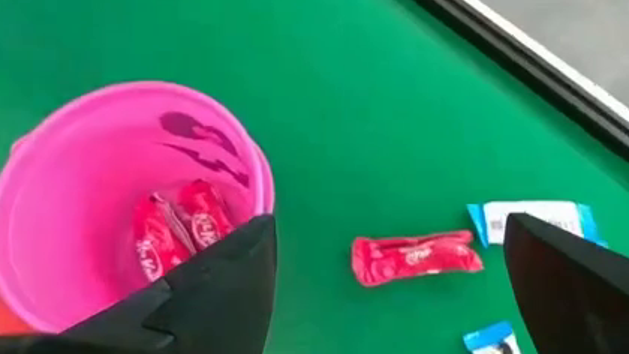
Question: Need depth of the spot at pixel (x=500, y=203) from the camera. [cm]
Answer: 36.3 cm

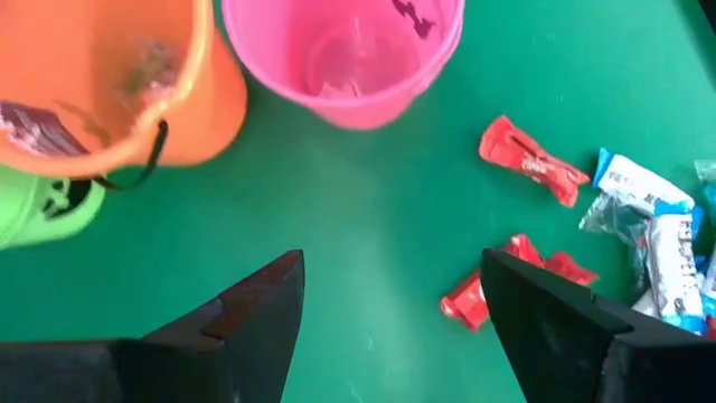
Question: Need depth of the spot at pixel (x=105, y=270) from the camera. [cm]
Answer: 33.8 cm

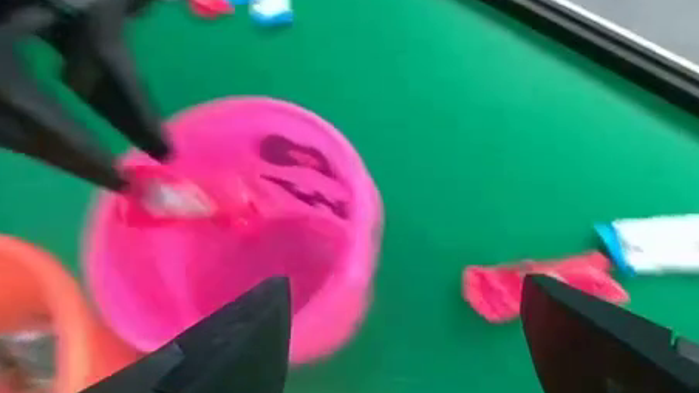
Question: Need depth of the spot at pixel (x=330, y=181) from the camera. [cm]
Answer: 31.6 cm

